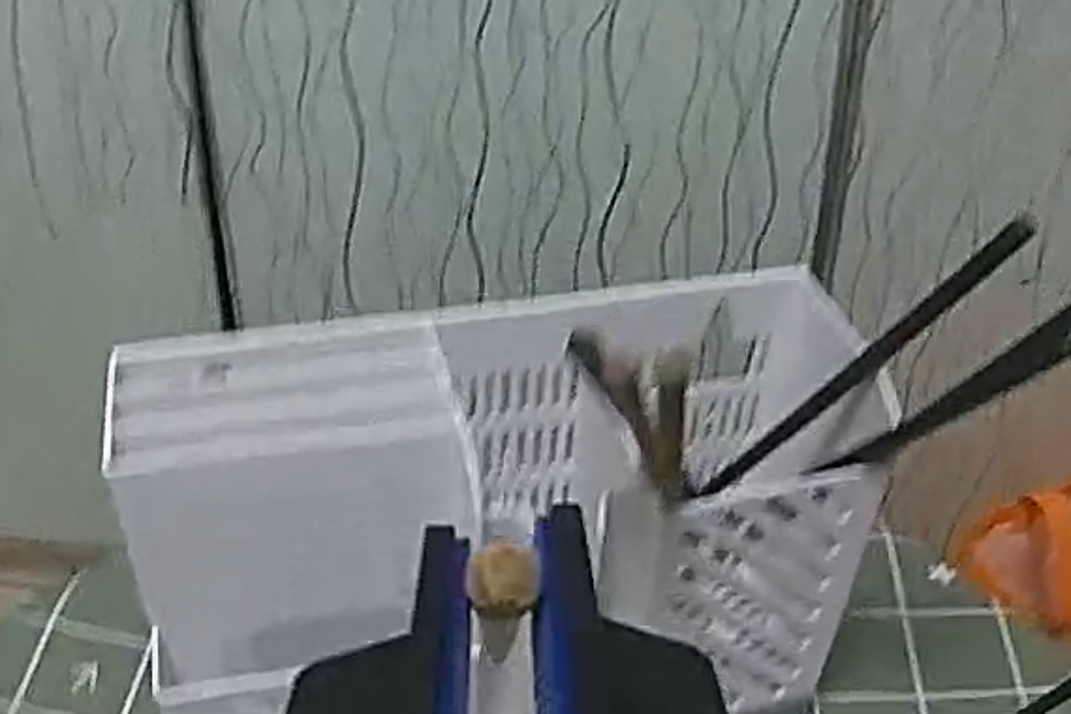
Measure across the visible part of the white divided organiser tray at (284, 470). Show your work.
Actual size ≈ 23.2 cm
Edge pixels: (134, 571), (881, 484)
Size in pixels = √((881 − 134)² + (571 − 484)²) = 752 px
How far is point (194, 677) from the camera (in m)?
0.355
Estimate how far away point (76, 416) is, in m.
0.928
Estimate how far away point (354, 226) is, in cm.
82.7
